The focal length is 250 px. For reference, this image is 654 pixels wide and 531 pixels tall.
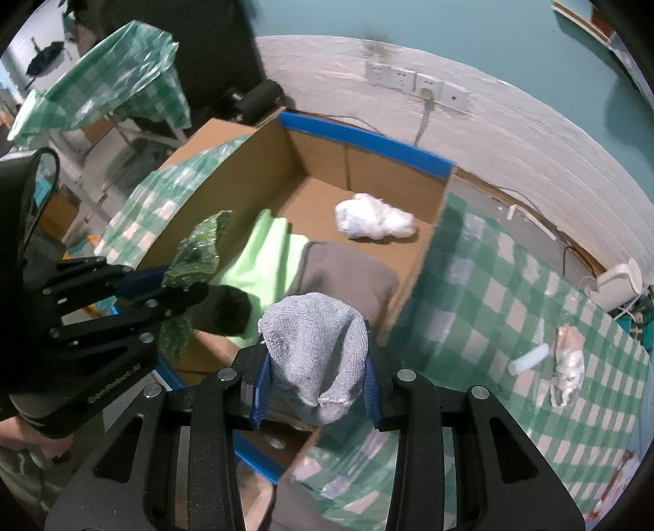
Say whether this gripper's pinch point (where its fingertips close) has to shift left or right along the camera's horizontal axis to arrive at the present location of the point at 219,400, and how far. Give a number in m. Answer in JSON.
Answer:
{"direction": "left", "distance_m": 0.030}

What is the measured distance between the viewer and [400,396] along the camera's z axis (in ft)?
0.23

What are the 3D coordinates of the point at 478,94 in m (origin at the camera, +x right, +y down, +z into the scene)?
(0.454, -0.476, 0.473)

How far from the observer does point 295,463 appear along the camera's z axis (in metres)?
0.13

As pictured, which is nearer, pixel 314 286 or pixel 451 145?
pixel 314 286

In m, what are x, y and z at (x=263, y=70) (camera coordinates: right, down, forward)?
(-0.231, -0.844, 0.842)

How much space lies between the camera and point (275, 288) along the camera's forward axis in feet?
0.93

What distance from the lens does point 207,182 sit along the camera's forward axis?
246mm

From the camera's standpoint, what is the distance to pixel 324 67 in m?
0.70

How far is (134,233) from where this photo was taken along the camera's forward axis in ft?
1.25

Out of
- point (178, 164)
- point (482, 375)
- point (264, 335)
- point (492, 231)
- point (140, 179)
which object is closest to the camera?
point (264, 335)

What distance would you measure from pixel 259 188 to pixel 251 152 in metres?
0.06

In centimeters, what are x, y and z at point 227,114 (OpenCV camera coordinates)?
(-36.4, -61.1, 85.5)

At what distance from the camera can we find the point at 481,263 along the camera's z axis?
0.840 feet

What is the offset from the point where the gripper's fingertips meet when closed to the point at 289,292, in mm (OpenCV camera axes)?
(-29, -7, 138)

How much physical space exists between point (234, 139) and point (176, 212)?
25.1 cm

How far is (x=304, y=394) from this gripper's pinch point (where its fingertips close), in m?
0.04

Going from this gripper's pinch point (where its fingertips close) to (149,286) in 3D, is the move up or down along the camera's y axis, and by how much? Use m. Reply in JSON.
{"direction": "up", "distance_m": 0.022}

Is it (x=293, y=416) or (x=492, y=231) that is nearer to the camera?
(x=293, y=416)

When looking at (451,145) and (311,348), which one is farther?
(451,145)

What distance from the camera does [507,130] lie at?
0.50 metres

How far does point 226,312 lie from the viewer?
0.841ft

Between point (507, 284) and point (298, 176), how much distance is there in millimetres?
330

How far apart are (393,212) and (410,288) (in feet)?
0.45

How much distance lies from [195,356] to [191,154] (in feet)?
1.27

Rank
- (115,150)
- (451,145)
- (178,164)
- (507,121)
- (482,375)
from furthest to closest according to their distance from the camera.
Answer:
(115,150)
(451,145)
(507,121)
(178,164)
(482,375)

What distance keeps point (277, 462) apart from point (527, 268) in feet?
1.14
